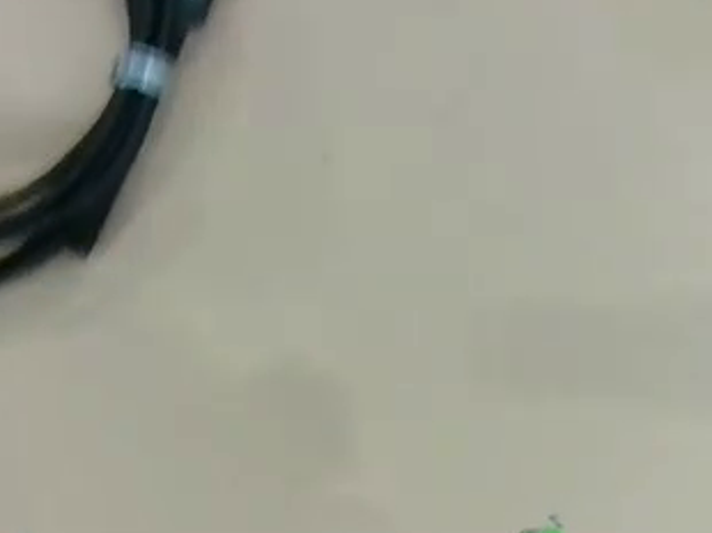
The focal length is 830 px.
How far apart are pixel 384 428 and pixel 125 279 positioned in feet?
0.32

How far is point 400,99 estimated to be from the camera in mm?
260

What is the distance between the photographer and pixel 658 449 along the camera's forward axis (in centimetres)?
26.7

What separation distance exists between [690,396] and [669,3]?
0.13 metres

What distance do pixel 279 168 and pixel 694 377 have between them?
0.15 m

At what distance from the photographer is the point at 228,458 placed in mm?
266

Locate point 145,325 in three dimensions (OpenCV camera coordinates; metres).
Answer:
(-0.068, 0.019, 0.263)

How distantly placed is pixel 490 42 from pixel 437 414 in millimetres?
121

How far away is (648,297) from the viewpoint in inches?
10.39

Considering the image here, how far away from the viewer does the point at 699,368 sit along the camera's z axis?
0.871 ft

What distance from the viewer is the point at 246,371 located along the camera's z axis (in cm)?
26.4

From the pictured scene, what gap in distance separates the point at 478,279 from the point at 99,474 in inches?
5.58

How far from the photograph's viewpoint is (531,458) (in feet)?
0.88

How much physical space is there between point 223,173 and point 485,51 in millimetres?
92

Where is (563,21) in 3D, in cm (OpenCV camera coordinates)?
(6.8, -8.0, 25.9)

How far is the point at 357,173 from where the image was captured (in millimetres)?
261

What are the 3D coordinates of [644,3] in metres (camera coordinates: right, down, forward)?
(0.097, -0.088, 0.259)

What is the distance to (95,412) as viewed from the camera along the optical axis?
0.868ft
